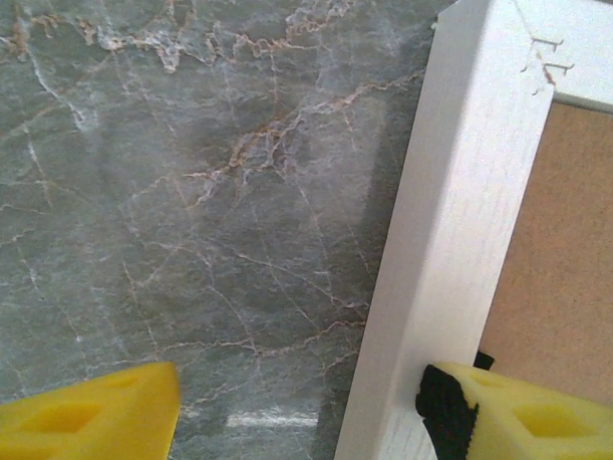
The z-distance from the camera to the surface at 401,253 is 9.7 cm.
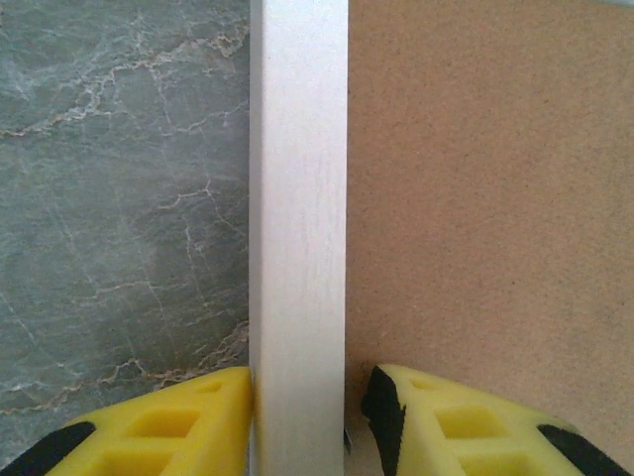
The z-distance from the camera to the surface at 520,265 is 11.7 cm.
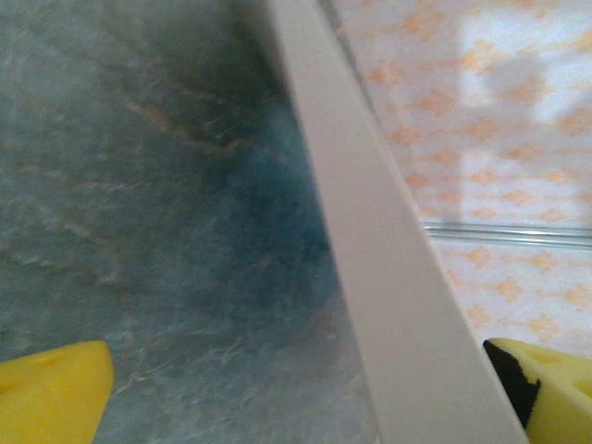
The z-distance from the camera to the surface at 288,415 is 39.8 cm.
